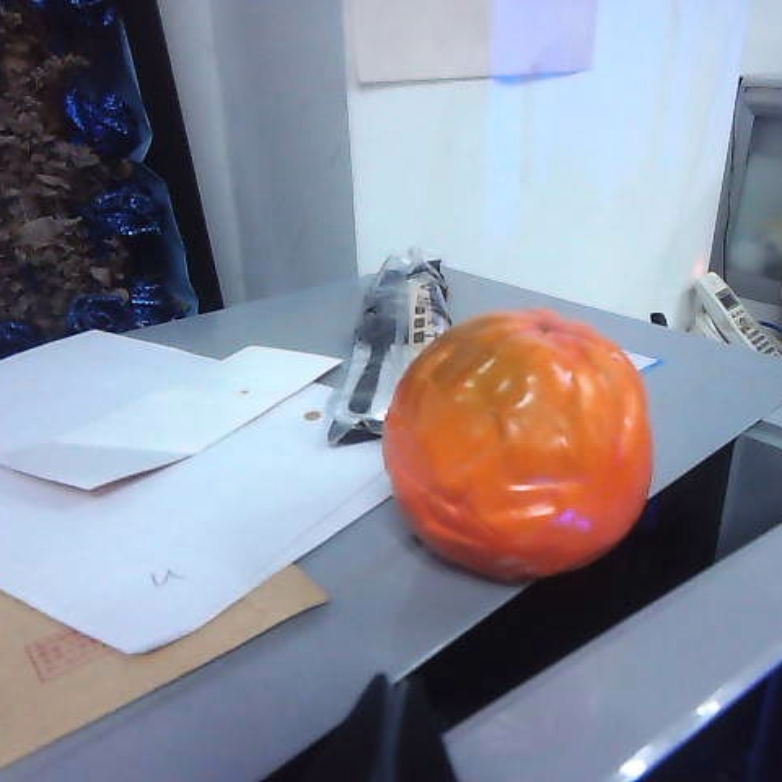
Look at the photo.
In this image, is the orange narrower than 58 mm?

no

